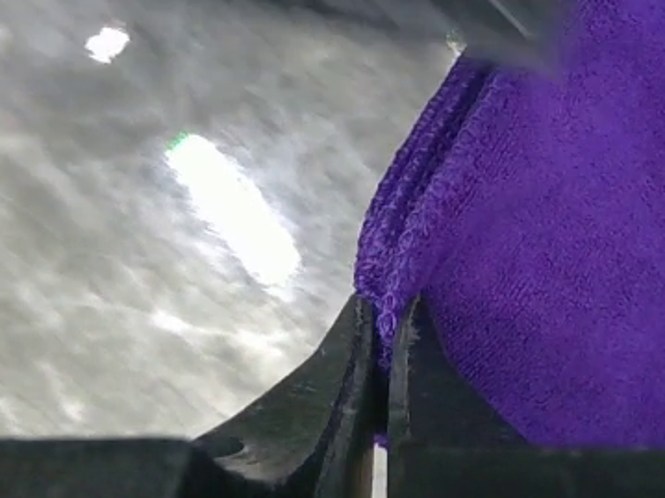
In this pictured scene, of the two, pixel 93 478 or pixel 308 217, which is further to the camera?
pixel 308 217

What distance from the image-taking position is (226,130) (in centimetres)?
21.3

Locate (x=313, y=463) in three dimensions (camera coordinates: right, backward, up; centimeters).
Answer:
(-0.2, -7.1, -2.0)

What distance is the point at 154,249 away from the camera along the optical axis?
8.64 inches

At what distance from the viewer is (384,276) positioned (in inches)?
5.45

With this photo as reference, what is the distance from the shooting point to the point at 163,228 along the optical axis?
218mm

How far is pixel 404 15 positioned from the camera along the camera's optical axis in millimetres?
75

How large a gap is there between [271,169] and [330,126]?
0.069 ft

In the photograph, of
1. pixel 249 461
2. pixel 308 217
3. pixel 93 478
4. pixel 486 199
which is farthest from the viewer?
pixel 308 217

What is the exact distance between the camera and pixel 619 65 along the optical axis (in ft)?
0.541

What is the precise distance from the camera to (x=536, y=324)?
0.529 ft

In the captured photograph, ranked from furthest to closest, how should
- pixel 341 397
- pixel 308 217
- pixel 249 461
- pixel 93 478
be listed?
1. pixel 308 217
2. pixel 341 397
3. pixel 249 461
4. pixel 93 478

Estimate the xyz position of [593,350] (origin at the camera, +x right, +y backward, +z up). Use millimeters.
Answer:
(62, -167, -24)

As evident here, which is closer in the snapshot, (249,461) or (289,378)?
(249,461)

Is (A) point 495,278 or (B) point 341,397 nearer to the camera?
(B) point 341,397

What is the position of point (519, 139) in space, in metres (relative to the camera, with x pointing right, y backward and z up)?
(0.041, -0.157, 0.024)

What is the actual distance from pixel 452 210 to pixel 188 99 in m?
0.100

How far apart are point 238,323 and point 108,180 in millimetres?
56

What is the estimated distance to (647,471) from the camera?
0.032 m

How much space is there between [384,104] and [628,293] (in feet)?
0.277

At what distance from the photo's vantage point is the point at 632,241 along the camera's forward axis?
16.9cm

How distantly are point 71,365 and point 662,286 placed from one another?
0.169 meters

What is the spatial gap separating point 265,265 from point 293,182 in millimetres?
25
